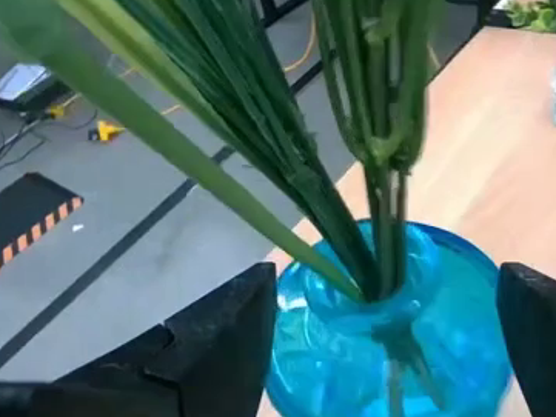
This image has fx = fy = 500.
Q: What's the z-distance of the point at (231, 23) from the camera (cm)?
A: 8.0 cm.
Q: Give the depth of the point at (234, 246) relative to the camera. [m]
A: 1.935 m.
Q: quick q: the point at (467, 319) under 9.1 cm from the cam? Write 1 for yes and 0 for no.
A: 0
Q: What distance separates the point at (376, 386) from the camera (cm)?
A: 11.7 cm.
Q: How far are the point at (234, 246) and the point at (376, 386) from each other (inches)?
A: 72.0 in.
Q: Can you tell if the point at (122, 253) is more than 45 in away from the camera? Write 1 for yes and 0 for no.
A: 1
